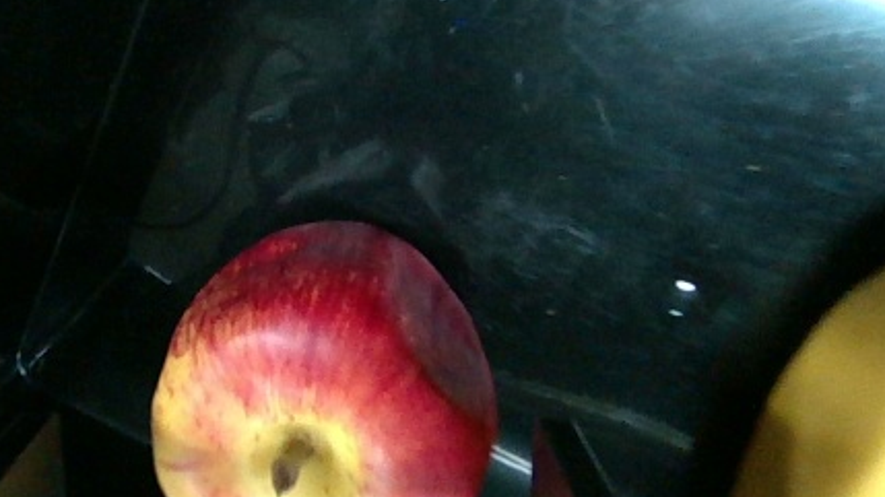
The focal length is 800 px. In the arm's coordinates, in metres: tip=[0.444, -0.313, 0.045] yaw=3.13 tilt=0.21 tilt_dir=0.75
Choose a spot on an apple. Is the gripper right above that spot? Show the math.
Apple: at (324, 403)
Where the gripper would land: (296, 461)
Error right in the picture ≈ 0.009 m
Error up in the picture ≈ 0.023 m
Picture right, in the arm's axes = (cos(yaw), sin(yaw)) = (cos(3.13), sin(3.13)) = (-1.000, 0.012)
Picture up, in the arm's axes = (-sin(yaw), cos(yaw)) = (-0.012, -1.000)
Move = error right · picture right + error up · picture up = 0.009 · (-1.000, 0.012) + 0.023 · (-0.012, -1.000) = (-0.009, -0.023) m
New position = tip + move = (0.444, -0.313) + (-0.009, -0.023) = (0.435, -0.336) m
Length of the move = √((-0.009)² + (-0.023)²) = 0.025 m
Lined up (within 0.02 m)? 0.025 ≥ 0.02, so no
